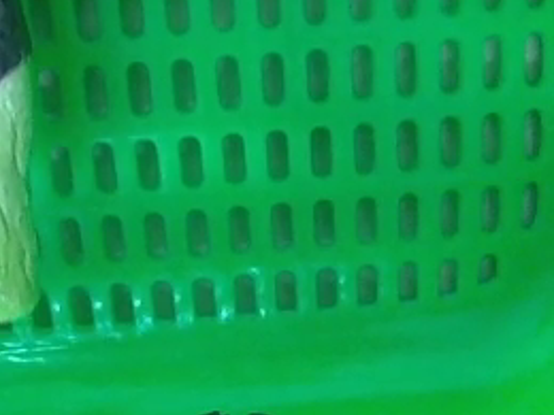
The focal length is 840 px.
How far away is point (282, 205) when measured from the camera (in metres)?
0.218

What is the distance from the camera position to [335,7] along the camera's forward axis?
0.201 metres

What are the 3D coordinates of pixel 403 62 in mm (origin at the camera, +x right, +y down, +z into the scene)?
(31, -36, 208)

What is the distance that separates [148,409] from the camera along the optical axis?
0.750ft

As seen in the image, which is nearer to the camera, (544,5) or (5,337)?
(544,5)

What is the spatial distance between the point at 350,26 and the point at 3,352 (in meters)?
0.127

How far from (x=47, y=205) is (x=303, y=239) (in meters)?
0.067

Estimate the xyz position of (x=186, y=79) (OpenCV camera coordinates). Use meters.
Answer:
(-0.022, -0.032, 0.204)

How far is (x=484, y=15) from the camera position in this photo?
0.204 metres

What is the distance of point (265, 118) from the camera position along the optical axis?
0.210 m

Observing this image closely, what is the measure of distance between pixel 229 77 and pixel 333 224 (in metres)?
0.048

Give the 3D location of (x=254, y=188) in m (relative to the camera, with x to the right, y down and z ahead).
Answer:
(-0.006, -0.005, 0.216)

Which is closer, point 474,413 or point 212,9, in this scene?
point 212,9

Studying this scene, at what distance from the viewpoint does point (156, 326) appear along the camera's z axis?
22.9 centimetres

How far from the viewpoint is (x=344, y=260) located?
22.6 centimetres

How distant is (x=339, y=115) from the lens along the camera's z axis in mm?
211

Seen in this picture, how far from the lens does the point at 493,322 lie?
231 millimetres

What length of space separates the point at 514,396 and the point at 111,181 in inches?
4.62

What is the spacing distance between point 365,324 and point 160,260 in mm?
58
